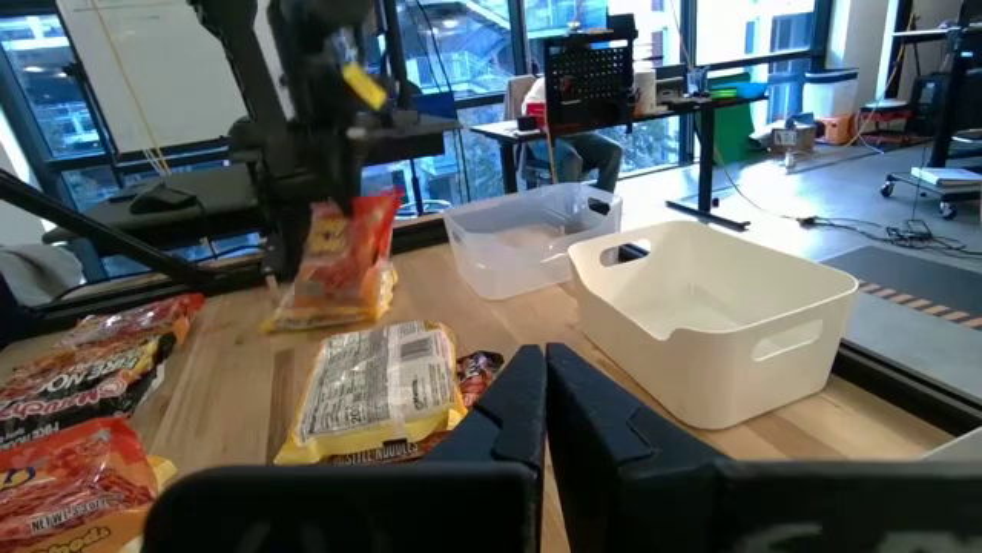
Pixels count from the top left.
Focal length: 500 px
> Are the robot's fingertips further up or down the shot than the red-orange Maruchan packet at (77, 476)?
In the shot, the robot's fingertips appear further up.
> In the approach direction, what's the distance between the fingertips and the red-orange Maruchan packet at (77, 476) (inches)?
About 4.6 in, forward only.
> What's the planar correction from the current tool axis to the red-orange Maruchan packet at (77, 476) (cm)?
It's 24.1 cm left and 14.0 cm down.
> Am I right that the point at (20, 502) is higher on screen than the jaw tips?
No.
